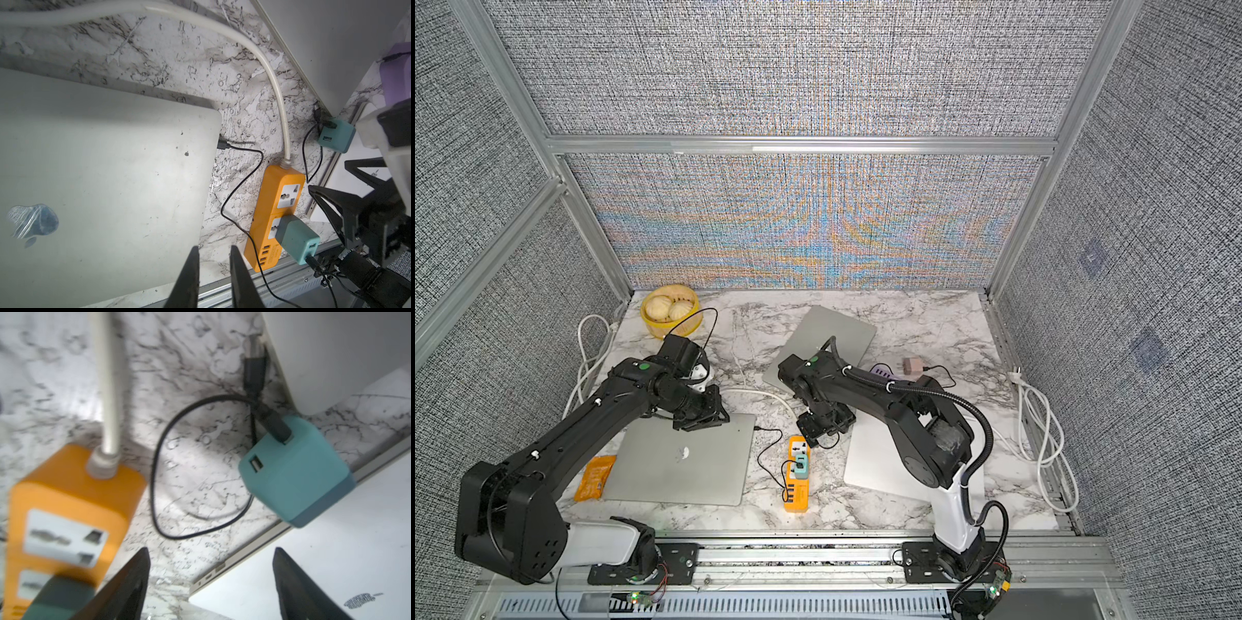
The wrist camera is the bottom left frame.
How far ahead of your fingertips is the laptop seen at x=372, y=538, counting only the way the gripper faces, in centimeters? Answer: Looks like 3.4 centimeters.
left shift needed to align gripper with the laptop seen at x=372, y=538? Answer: no
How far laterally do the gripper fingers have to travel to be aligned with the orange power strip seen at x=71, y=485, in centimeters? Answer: 6.4 centimeters left, approximately.
